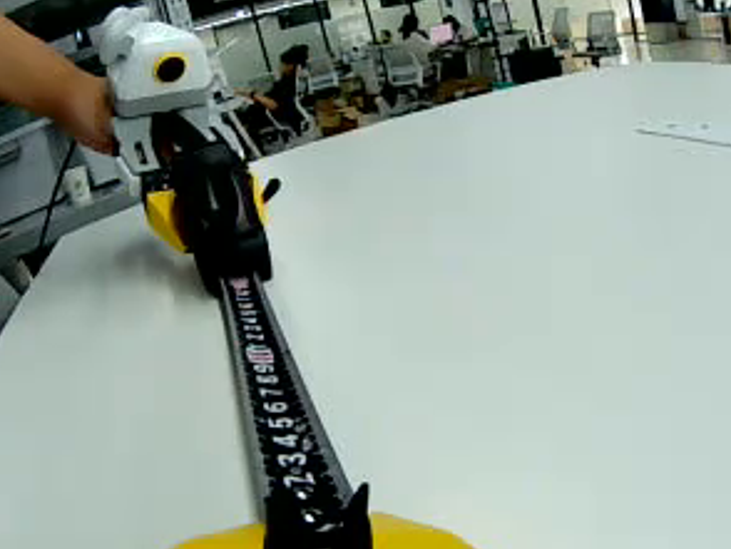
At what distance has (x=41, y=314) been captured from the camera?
0.36 metres

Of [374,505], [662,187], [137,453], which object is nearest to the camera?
[374,505]

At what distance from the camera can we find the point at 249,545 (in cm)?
9.3

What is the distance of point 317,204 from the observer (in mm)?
442

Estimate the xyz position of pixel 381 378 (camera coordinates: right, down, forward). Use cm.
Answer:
(0.6, 3.9, 19.5)

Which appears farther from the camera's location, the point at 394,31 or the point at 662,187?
the point at 394,31

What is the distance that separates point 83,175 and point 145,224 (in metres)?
0.75

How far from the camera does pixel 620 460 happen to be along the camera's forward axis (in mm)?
130

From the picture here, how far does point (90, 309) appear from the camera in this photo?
13.42 inches

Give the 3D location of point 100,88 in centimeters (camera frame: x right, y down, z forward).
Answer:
(-21.7, -15.6, 37.9)

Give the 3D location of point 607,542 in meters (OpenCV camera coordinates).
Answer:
(0.061, 0.065, 0.108)

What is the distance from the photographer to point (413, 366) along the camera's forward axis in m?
0.20

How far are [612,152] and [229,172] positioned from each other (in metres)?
0.30

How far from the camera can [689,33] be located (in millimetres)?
4918

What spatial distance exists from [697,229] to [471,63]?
4.79 metres

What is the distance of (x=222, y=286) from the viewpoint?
0.29 meters

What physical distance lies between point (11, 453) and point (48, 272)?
0.34 metres

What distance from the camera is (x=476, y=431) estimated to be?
15.8 cm

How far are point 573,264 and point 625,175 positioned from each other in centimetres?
14.3

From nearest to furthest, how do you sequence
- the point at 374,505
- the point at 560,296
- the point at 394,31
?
the point at 374,505 < the point at 560,296 < the point at 394,31

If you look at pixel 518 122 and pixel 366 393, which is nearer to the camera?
pixel 366 393

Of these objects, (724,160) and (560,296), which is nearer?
(560,296)

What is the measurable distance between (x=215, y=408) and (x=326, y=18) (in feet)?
19.19
